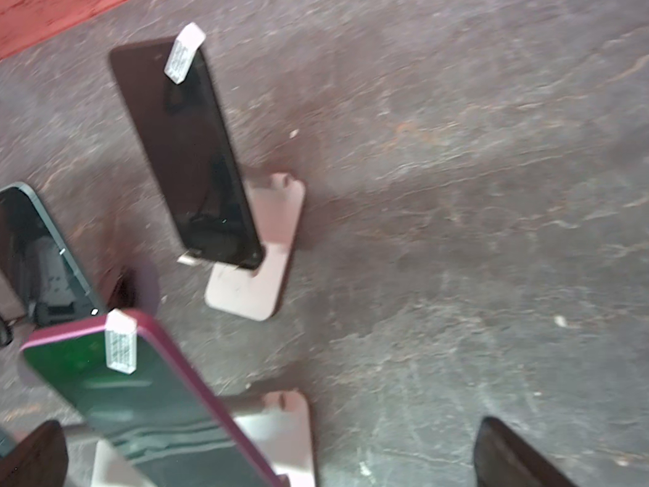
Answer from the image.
what sideways move puts the gripper in line with the purple-edged phone at x=166, y=413? 0.043 m to the left.
How far should I advance the hand so its fingertips are level with the purple-edged phone at x=166, y=413? 0.062 m.
